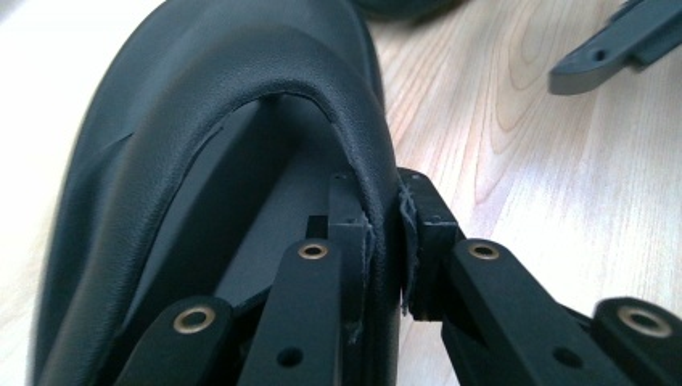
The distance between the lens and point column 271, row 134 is 120 mm.
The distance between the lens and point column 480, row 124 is 180 mm.
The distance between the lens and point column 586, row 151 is 187 mm.
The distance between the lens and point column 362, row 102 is 83 mm.
